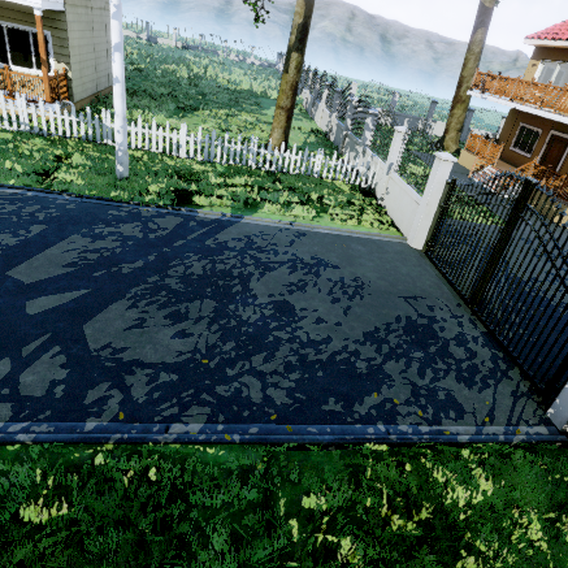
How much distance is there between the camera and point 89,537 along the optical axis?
382 centimetres

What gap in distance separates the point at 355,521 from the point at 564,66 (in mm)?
27382

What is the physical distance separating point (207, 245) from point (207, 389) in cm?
438

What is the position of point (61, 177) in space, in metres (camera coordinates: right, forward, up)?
(-5.40, 10.92, 2.60)

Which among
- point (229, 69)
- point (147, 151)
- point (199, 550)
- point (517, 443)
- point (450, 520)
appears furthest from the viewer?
point (229, 69)

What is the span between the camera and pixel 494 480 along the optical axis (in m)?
4.82

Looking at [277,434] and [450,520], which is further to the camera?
[277,434]

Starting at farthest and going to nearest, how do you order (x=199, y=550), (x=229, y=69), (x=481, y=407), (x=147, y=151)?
(x=229, y=69) → (x=147, y=151) → (x=481, y=407) → (x=199, y=550)

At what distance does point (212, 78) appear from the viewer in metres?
30.8

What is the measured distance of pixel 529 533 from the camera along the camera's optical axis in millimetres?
4196

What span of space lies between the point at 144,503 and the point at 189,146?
13.3m

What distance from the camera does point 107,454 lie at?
14.6 feet

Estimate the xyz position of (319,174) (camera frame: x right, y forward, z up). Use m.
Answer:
(1.30, 14.67, 3.80)

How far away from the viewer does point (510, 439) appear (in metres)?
5.49

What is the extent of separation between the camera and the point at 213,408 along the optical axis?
5341mm

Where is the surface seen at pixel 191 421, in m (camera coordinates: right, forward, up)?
(-1.10, 5.13, -1.69)

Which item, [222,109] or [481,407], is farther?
[222,109]

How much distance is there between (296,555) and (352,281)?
591cm

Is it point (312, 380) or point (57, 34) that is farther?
point (57, 34)

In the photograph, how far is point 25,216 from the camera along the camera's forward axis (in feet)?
29.8

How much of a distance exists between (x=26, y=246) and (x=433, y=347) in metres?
7.59

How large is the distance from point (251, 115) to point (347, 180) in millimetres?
10839

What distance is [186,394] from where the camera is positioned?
548cm
